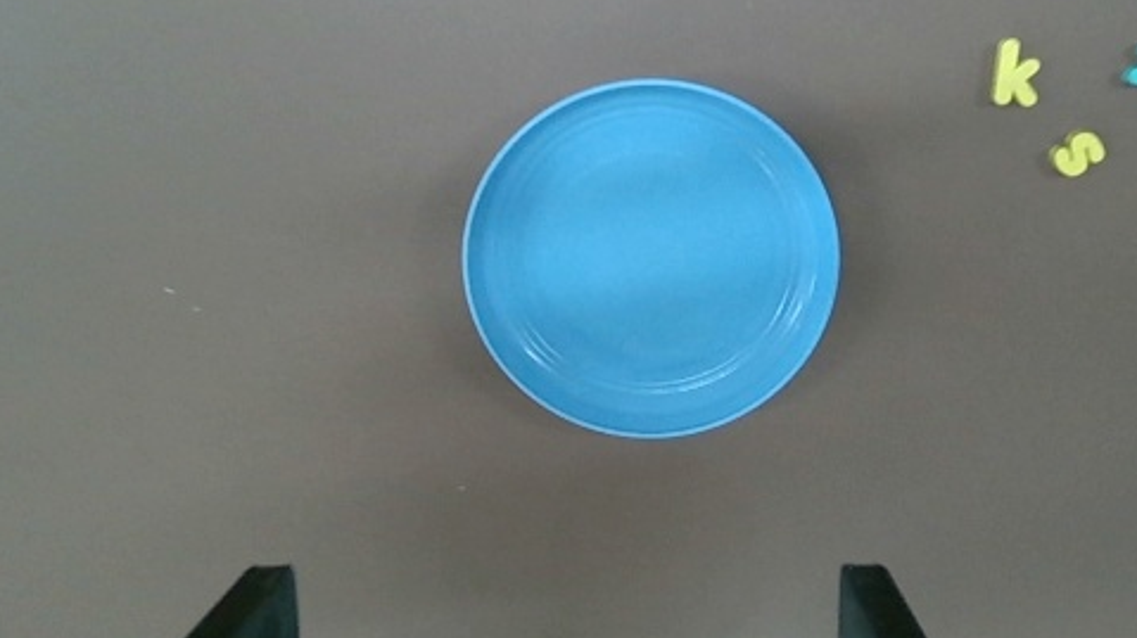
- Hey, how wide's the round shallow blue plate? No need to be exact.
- 20 centimetres
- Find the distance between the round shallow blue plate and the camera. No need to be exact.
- 50 centimetres
